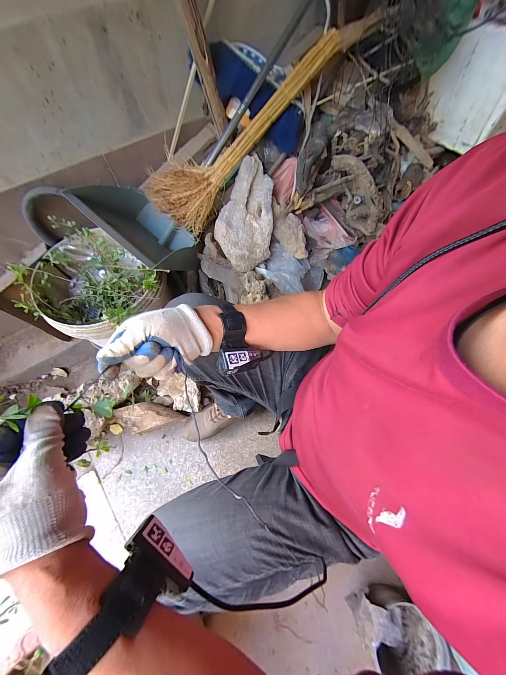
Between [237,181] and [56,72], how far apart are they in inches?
16.94

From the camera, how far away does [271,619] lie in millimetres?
596

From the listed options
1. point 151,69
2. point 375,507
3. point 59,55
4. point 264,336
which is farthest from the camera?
point 151,69

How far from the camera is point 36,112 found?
547 millimetres

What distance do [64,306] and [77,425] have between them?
1.672 feet

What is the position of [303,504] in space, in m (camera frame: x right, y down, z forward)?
(0.087, 0.285, 0.404)

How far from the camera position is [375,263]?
0.868 ft

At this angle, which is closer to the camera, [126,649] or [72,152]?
[126,649]

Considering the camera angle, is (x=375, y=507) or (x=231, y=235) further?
(x=231, y=235)

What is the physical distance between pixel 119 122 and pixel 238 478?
3.055ft

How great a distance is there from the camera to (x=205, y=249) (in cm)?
63.9

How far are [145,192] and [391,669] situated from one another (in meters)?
1.271

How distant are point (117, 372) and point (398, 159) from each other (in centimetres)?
87.5

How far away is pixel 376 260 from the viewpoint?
0.862 feet

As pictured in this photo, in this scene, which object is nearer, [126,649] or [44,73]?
[126,649]

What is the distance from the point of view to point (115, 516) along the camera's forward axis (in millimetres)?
673

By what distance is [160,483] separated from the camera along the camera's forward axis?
70.8 centimetres

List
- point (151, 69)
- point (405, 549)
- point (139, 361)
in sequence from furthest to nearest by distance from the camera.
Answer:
point (151, 69)
point (139, 361)
point (405, 549)

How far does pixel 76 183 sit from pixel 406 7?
82.5 cm

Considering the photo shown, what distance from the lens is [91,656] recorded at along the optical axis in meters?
0.153

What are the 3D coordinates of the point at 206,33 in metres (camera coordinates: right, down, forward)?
(-0.111, -0.735, 0.594)

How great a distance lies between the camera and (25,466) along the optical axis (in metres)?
0.189

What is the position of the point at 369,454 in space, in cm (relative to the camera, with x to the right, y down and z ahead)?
(11.2, 11.2, 22.7)
